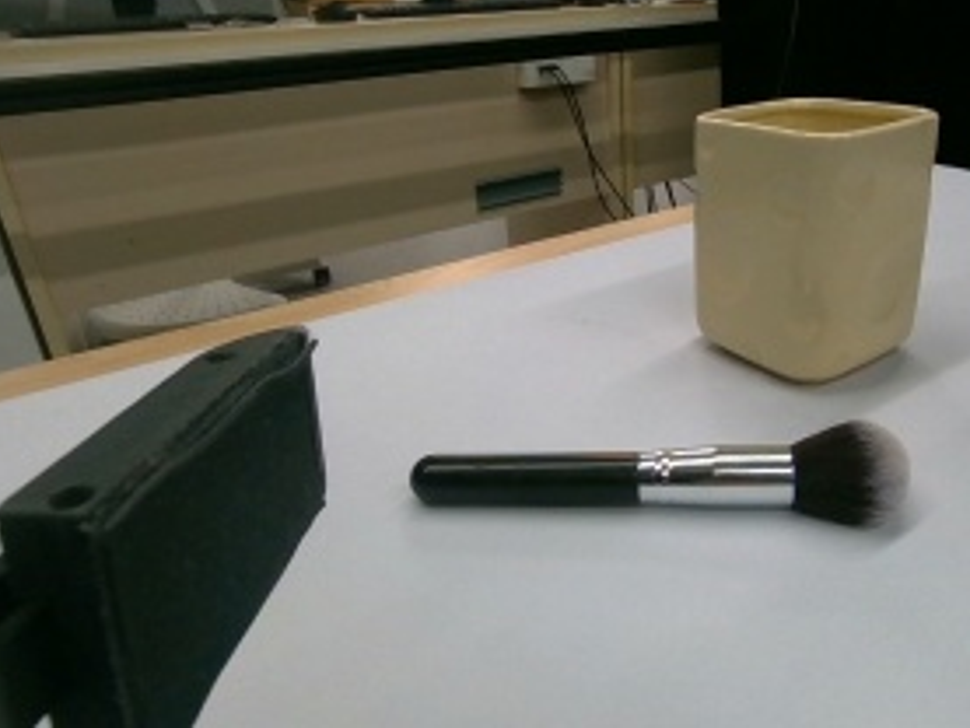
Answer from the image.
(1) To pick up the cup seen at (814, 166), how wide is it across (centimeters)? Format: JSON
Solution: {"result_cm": 9.7}
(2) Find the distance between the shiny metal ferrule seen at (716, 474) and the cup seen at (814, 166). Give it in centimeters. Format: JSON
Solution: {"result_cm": 12.1}
